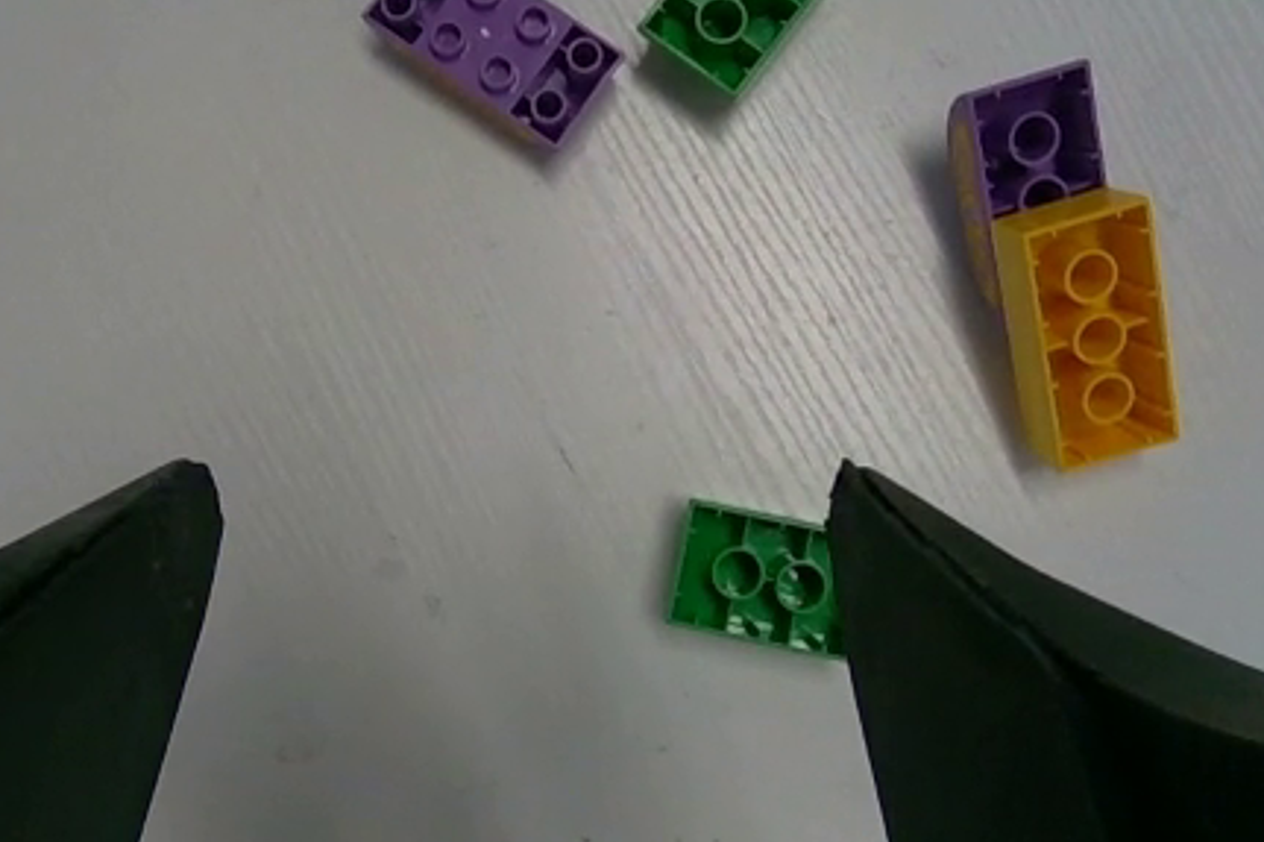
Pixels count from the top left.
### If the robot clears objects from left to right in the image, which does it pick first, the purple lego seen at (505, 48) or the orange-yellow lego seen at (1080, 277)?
the purple lego

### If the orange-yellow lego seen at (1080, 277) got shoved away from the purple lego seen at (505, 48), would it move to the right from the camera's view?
yes

